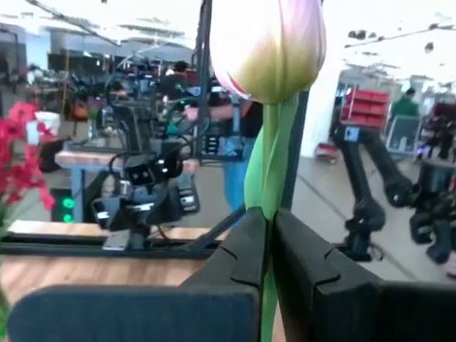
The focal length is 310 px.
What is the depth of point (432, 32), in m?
4.20
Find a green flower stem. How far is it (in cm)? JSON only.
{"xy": [264, 181], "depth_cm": 10.0}
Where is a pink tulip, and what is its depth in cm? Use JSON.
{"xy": [267, 28], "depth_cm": 8.9}
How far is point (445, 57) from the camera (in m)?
4.20
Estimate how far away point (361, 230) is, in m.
0.89
